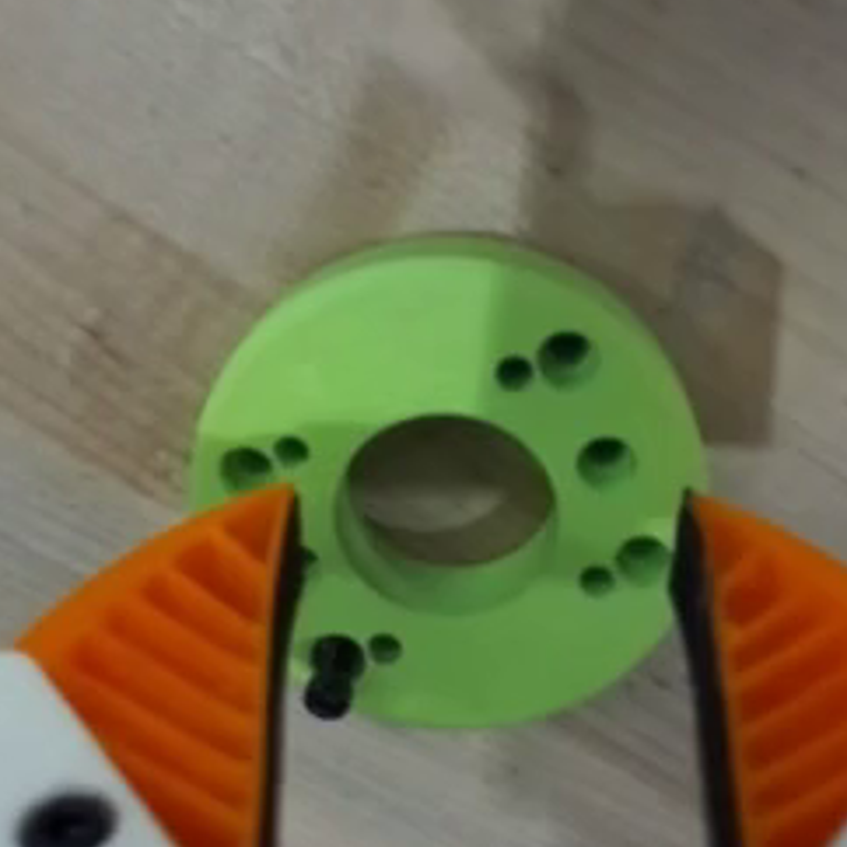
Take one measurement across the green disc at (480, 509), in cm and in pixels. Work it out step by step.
Actual size ≈ 8.8 cm
Edges: (327, 266), (594, 690)
Size in the image = √((594 - 327)² + (690 - 266)²) = 501 px
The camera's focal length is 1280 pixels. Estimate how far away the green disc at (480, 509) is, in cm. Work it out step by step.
Depth = focal length × actual size / size in the image = 1280 × 8.8 / 501 = 22.5 cm
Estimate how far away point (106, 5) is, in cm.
20.8
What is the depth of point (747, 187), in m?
0.215
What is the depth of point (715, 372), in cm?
22.8
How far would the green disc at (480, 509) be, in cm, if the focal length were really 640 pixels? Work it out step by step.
Depth = focal length × actual size / size in the image = 640 × 8.8 / 501 = 11.2 cm
